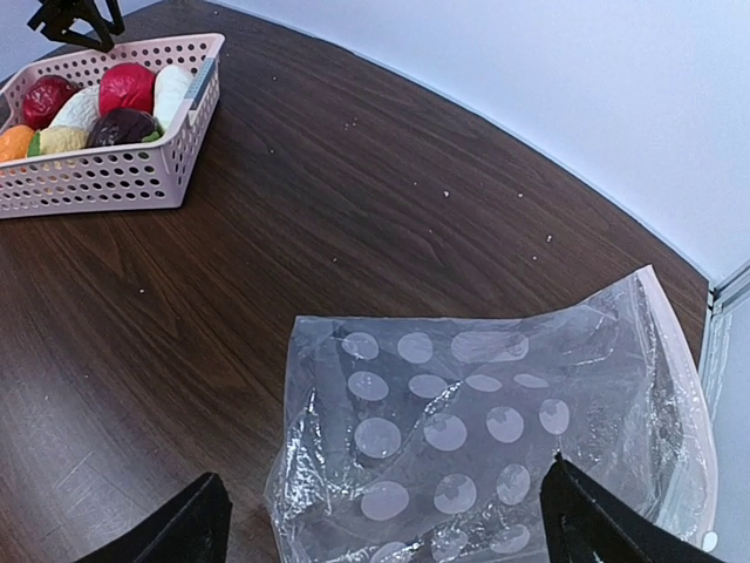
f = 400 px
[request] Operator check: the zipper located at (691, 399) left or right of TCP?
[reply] right
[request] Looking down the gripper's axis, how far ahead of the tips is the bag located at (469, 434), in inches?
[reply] about 4.2 inches
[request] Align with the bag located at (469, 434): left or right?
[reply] right
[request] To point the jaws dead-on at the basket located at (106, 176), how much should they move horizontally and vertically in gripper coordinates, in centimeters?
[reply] 23.7 centimeters left, 5.6 centimeters up
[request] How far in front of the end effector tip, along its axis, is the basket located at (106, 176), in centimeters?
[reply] about 22.4 centimeters
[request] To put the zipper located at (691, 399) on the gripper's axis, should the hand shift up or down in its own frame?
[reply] down
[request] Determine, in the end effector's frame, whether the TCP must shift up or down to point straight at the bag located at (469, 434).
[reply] down
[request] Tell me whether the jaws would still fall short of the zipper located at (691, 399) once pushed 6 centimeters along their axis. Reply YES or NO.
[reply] YES
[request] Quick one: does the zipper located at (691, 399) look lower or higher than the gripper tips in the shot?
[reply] higher
